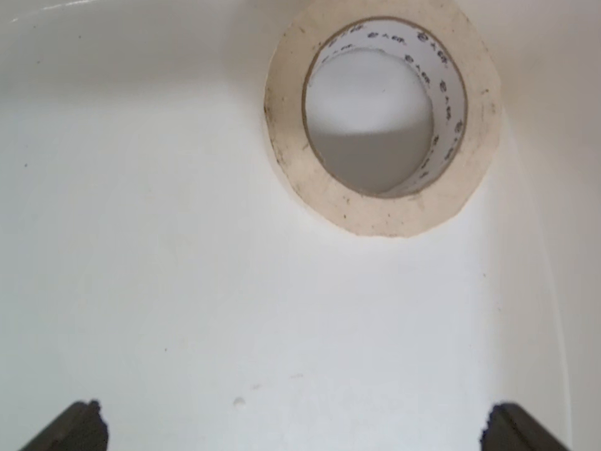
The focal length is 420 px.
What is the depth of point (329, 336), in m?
0.229
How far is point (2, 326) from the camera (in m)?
0.212
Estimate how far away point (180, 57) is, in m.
0.223
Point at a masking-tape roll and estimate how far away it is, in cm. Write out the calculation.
Location: (395, 18)
Endpoints: (264, 107), (498, 107)
Size in the image = 498 - 264 = 234 px
True size ≈ 11.4 cm
Depth = focal length * true size / size in the image = 420 * 11.4 / 234 = 20.5 cm
